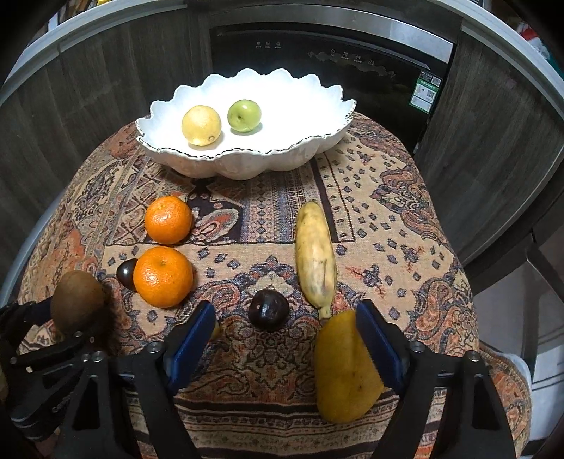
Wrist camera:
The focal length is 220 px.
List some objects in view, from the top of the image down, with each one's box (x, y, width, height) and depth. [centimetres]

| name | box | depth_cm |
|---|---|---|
| white scalloped bowl | [136, 68, 220, 112] | 29.0 |
| green apple | [228, 100, 34, 32] | 24.9 |
| yellow lemon | [181, 105, 40, 41] | 23.0 |
| patterned tablecloth | [19, 114, 512, 344] | 12.2 |
| yellow mango | [296, 201, 41, 118] | 15.6 |
| dark purple fruit | [116, 258, 21, 33] | 14.4 |
| dark purple fruit | [248, 289, 42, 43] | 14.0 |
| yellow lemon | [314, 311, 70, 112] | 10.4 |

